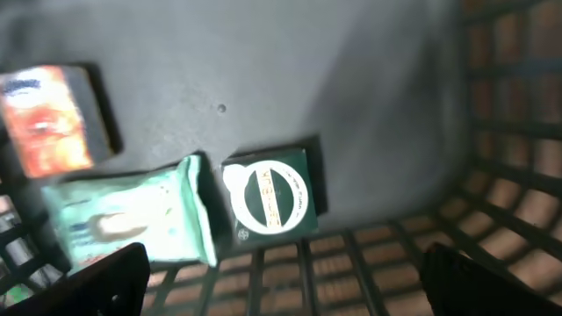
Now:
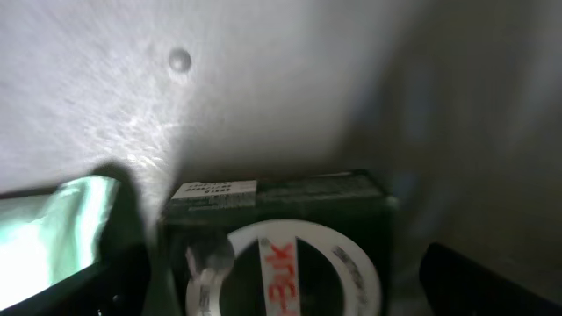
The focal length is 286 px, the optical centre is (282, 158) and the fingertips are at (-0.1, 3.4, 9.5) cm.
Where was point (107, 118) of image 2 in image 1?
[195, 134]
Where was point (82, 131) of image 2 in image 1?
[186, 140]
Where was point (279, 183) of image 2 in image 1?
[263, 151]
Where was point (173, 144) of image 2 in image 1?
[221, 142]
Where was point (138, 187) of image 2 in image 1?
[208, 161]
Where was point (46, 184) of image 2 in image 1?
[172, 163]
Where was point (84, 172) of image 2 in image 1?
[188, 155]
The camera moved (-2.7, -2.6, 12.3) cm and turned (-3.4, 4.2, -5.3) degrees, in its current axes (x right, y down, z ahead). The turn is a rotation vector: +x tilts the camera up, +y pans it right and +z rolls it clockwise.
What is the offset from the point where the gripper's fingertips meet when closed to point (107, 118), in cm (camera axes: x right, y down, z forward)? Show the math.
Match in image 1: (195, 134)
Lens distortion: small
With the camera's turn undone = (195, 134) rotated by (3.4, -4.2, 5.3) degrees = (174, 107)
Parallax in x = 174 − 107 = 67 px
Pixels from centre = 174 − 282 = -108 px
Depth = (focal length × move right − pixels from centre × move ahead) / parallax = (286 × (-2.7) − (-108) × 12.3) / 67 = (-772.2 − (-1328.4)) / 67 = 556.2 / 67 = 8.3 cm
Right of the camera = (x − centre x) × depth / focal length = (107 − 282) × 8.3 / 286 = -5.1 cm
Down from the camera = (y − centre y) × depth / focal length = (118 − 158) × 8.3 / 286 = -1.2 cm
Offset = (right, down, depth) − fingertips = (-5.1, -1.2, 8.3) − (-0.1, 3.4, 9.5) = (-5.0, -4.6, -1.2) cm
Would the fingertips close on that exact spot? no
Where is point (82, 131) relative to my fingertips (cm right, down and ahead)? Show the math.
Match in image 1: (186, 140)
Lens distortion: small
With the camera's turn undone = (186, 140) rotated by (3.4, -4.2, 5.3) degrees = (164, 112)
Parallax in x = 164 − 82 = 82 px
Pixels from centre = 164 − 282 = -118 px
Depth = (focal length × move right − pixels from centre × move ahead) / parallax = (286 × (-2.7) − (-118) × 12.3) / 82 = (-772.2 − (-1451.4)) / 82 = 679.2 / 82 = 8.3 cm
Right of the camera = (x − centre x) × depth / focal length = (82 − 282) × 8.3 / 286 = -5.8 cm
Down from the camera = (y − centre y) × depth / focal length = (131 − 158) × 8.3 / 286 = -0.8 cm
Offset = (right, down, depth) − fingertips = (-5.8, -0.8, 8.3) − (-0.1, 3.4, 9.5) = (-5.7, -4.2, -1.2) cm
Would the fingertips close on that exact spot? no
